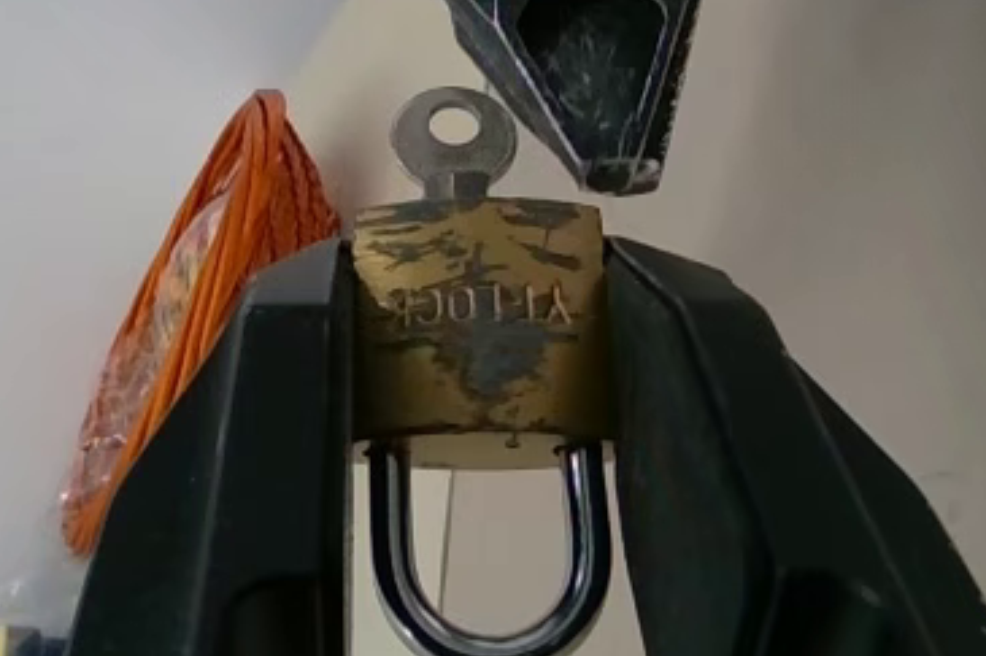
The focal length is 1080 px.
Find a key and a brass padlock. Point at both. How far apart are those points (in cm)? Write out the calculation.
Key: at (452, 141), depth: about 10.7 cm
Brass padlock: at (479, 333), depth: about 9.1 cm
Offset in the image plane: about 1.7 cm
Depth offset = 10.7 - 9.1 = 1.6 cm
Distance = sqrt(offset in the image plane^2 + depth offset^2) = sqrt(1.7^2 + 1.6^2) = 2.3 cm
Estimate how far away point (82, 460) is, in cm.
61.8
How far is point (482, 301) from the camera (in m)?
0.093
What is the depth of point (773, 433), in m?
0.067
